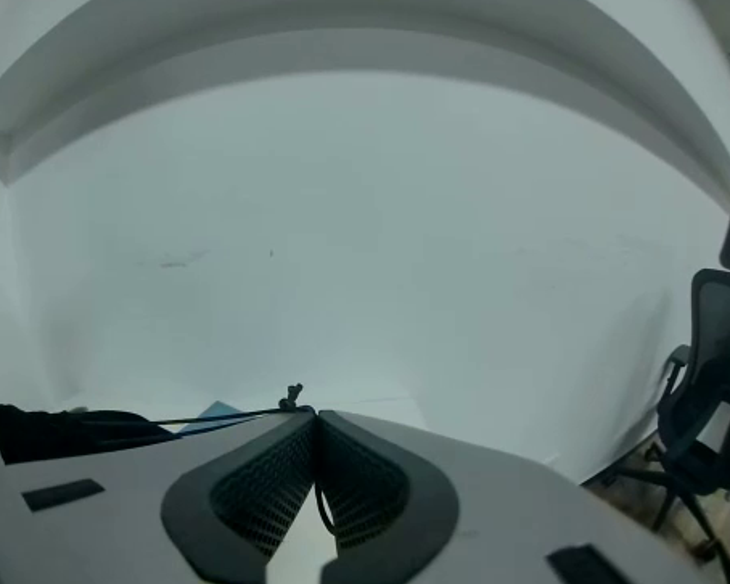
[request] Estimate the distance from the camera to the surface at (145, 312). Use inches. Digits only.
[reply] 12.3
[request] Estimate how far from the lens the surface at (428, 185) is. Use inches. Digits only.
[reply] 13.3
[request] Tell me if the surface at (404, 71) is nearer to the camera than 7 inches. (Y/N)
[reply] N.
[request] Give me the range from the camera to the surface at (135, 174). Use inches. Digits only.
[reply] 10.0
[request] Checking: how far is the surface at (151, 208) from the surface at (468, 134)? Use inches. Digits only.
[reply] 19.6
